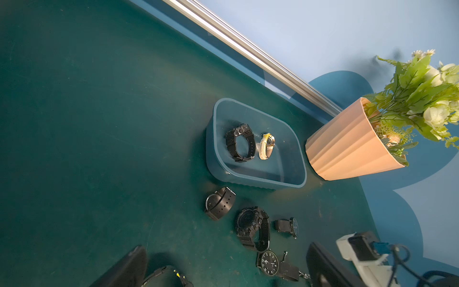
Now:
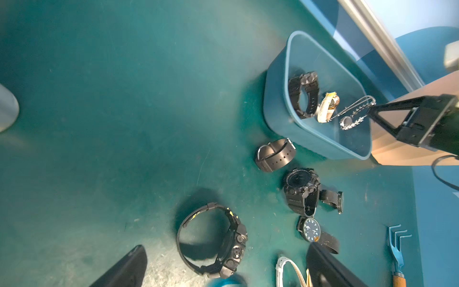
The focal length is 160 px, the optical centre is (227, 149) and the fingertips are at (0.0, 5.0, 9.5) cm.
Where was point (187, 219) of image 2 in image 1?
out of view
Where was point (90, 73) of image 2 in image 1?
[28, 174]
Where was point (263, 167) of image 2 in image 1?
[210, 217]
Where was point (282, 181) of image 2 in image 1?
[234, 223]
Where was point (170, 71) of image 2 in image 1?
[112, 151]
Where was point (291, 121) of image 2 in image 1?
[227, 173]
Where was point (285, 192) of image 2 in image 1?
[237, 234]
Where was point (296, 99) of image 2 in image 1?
[234, 148]
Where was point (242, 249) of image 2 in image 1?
out of view
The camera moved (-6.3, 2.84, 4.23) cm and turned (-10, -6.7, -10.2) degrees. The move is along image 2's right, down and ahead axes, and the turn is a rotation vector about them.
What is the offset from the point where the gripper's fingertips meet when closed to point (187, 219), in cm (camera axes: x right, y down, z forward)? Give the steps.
Same point in image 1: out of view, so can't triangulate
Depth ≈ 17.9 cm
Right of the camera ≈ -4.4 cm
Down from the camera ≈ 7.2 cm
Offset = (right, down, depth) - fingertips = (-4.4, 7.2, 17.9) - (0.0, 5.0, 9.5) = (-4.4, 2.2, 8.4) cm
Between the fingers? no
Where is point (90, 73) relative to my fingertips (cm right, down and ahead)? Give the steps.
Same point in image 1: (28, 174)
Lens distortion: small, but non-square pixels can throw off triangulation
Depth ≈ 17.3 cm
Right of the camera ≈ -14.9 cm
Down from the camera ≈ -7.8 cm
Offset = (right, down, depth) - fingertips = (-14.9, -7.8, 17.3) - (0.0, 5.0, 9.5) = (-14.9, -12.8, 7.8) cm
Between the fingers? no
